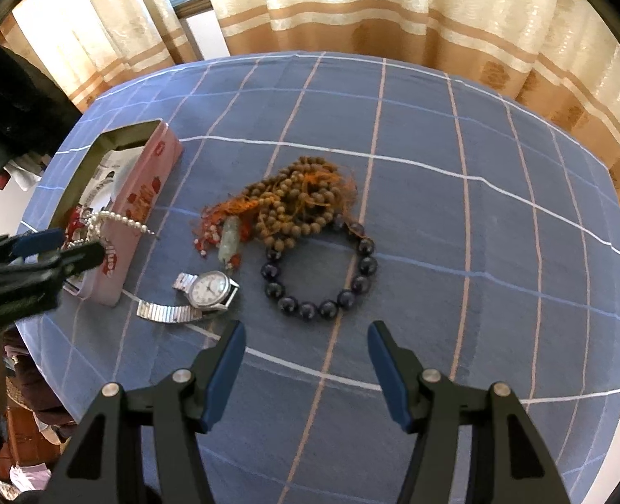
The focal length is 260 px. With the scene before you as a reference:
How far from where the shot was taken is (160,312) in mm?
177

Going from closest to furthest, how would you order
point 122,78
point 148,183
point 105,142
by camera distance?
point 148,183 < point 105,142 < point 122,78

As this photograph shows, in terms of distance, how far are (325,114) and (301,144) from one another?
0.167 ft

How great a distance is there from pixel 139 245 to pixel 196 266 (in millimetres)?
79

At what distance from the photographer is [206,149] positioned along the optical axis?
0.804 ft

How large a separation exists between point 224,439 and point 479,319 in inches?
8.20

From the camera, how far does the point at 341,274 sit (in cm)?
18.2

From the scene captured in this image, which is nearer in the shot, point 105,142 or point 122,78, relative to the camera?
point 105,142

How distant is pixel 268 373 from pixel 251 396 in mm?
22

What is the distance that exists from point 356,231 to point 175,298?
15.4 centimetres

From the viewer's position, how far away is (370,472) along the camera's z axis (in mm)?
125

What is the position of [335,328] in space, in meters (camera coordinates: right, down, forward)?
(0.018, 0.052, 0.168)

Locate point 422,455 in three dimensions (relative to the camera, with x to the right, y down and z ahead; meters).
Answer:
(0.027, 0.047, 0.042)

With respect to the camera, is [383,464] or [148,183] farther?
[148,183]

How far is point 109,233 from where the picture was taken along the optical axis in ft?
0.587

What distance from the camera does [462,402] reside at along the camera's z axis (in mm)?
61

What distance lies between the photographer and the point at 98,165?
25.8 centimetres

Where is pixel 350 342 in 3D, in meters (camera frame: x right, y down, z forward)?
(0.028, 0.061, 0.163)

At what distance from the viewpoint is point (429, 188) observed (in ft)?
0.649

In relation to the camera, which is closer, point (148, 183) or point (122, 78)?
point (148, 183)

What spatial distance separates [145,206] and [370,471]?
30.3cm

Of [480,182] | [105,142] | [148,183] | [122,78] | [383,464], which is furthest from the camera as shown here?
[122,78]

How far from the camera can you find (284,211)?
0.597 ft
